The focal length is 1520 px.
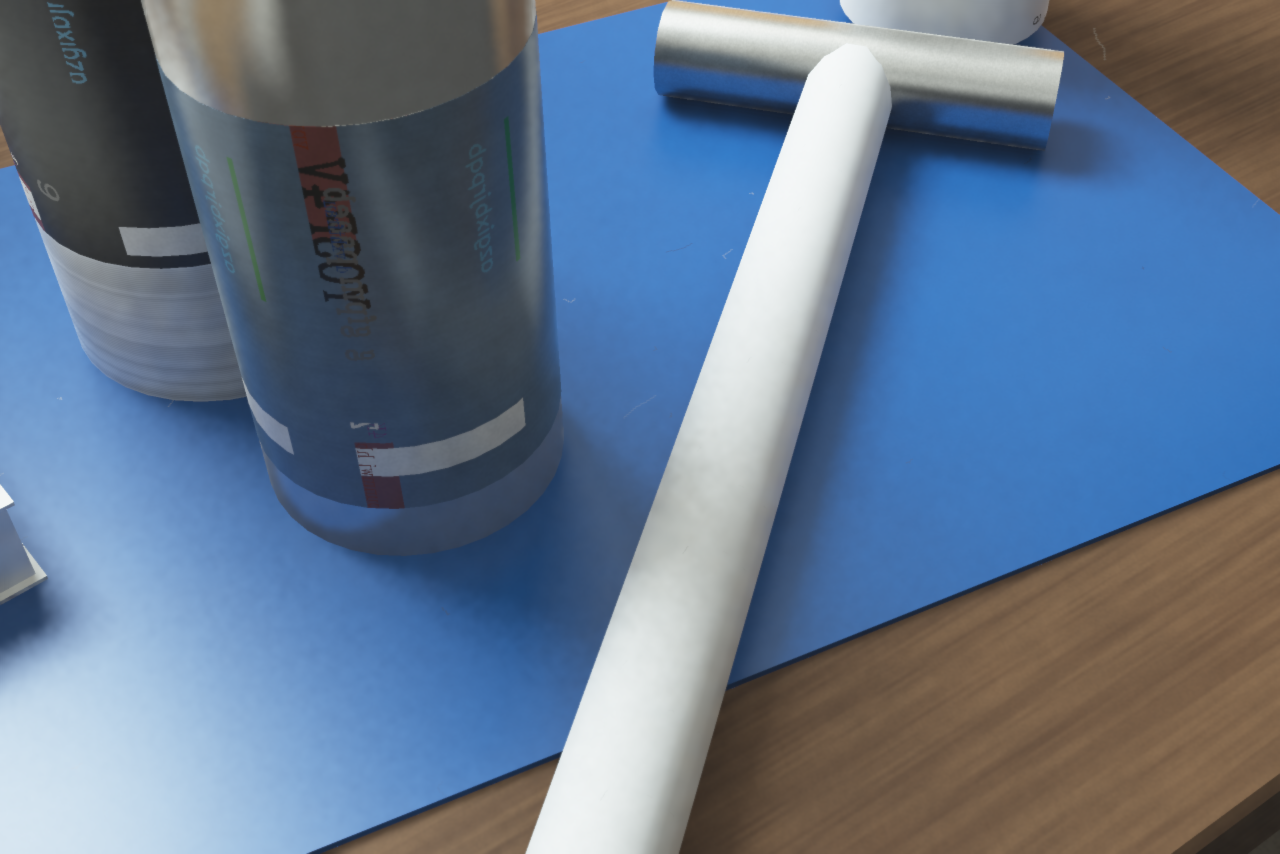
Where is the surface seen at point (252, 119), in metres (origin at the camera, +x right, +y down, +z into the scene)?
(-0.063, -0.050, 0.248)

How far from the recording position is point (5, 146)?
0.433 metres

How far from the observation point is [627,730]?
0.261 meters

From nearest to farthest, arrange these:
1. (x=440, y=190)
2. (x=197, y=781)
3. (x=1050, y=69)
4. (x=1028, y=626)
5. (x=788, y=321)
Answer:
(x=440, y=190) < (x=197, y=781) < (x=1028, y=626) < (x=788, y=321) < (x=1050, y=69)

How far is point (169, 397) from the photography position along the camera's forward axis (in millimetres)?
357

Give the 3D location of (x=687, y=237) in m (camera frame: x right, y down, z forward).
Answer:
(0.012, -0.049, 0.398)

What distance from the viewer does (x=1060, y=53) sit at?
410 millimetres

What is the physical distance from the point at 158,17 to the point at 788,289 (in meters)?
0.152

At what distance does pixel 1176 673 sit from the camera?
302 millimetres

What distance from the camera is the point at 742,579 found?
29.2 centimetres

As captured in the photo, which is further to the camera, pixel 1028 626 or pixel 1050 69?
pixel 1050 69

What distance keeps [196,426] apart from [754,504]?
0.441ft

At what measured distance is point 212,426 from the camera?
351 millimetres

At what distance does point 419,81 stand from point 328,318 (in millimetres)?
52

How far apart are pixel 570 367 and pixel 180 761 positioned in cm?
12.9

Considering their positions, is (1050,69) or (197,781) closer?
(197,781)

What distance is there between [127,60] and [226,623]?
0.113 m

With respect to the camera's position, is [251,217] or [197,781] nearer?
[251,217]

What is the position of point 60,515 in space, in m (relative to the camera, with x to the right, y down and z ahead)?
(-0.126, 0.019, 0.332)

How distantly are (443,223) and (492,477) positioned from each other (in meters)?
0.068

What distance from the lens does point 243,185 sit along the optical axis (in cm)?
25.9

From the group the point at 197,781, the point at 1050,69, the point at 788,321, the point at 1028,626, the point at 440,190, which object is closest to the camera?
the point at 440,190

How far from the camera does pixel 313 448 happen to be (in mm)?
304
